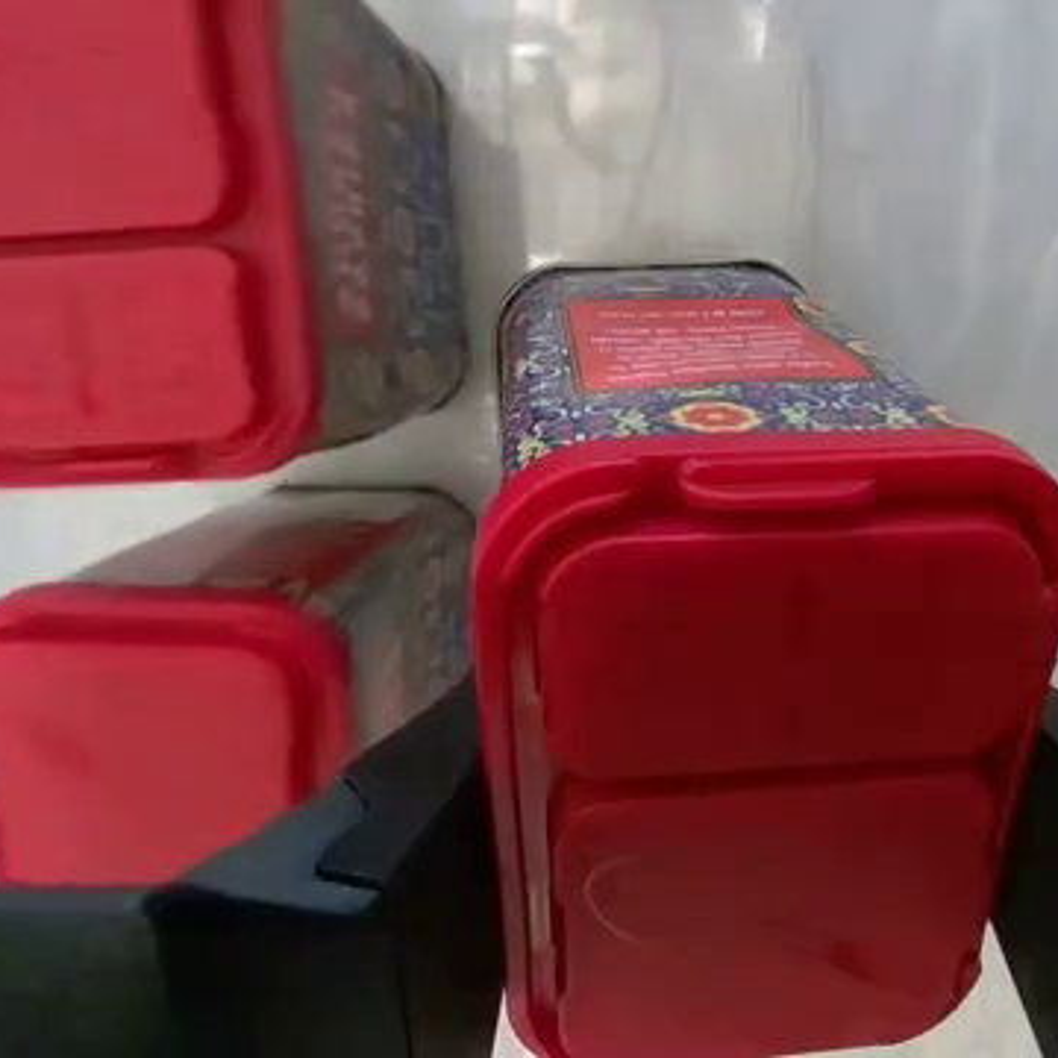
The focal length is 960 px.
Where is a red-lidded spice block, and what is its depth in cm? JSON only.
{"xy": [774, 739], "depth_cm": 7.3}
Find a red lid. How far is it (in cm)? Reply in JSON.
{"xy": [556, 886], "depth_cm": 7.7}
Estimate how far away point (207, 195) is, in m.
0.094
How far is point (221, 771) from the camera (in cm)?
10.6
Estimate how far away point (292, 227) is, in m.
0.098
